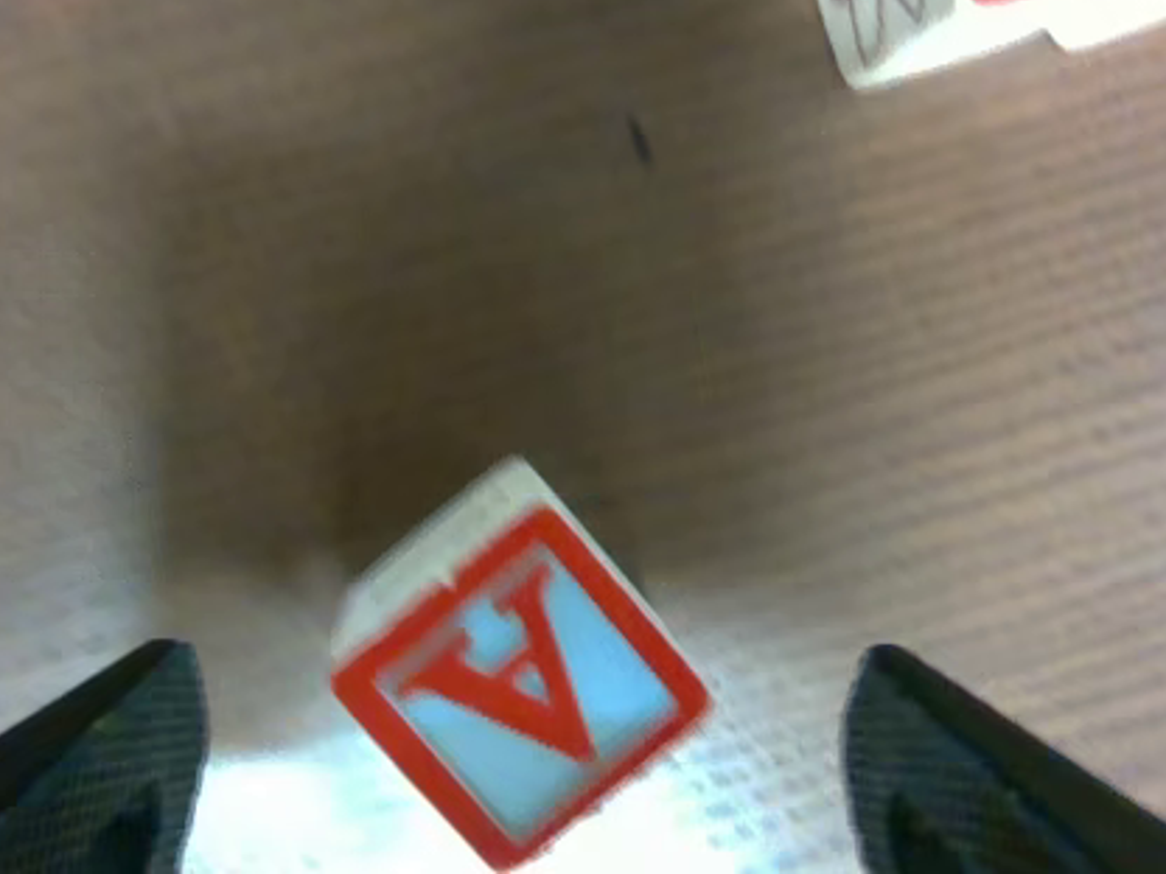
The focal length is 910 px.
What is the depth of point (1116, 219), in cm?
12.8
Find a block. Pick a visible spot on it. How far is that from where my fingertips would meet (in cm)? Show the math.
Where the fingertips would meet: pixel (508, 692), depth: about 9.5 cm
Block: pixel (519, 687), depth: about 9.2 cm
Ahead = object depth - fingertip depth = 9.2 - 9.5 = -0.3 cm
Right of the fingertips: about 0.1 cm
Down from the fingertips: about -0.2 cm
Distance = sqrt(ahead^2 + right^2 + down^2) = sqrt((-0.3)^2 + 0.1^2 + (-0.2)^2) = 0.4 cm
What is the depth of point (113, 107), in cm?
11.7
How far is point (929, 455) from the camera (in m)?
0.128
